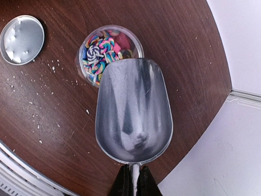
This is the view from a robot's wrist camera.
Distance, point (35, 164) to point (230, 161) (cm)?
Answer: 59.4 centimetres.
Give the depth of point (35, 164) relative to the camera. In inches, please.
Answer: 8.7 inches.
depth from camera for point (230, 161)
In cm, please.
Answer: 38.0 centimetres.
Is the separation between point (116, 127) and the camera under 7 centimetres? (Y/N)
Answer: N.
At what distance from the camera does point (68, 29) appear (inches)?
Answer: 8.3 inches.
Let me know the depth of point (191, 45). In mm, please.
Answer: 356 millimetres.
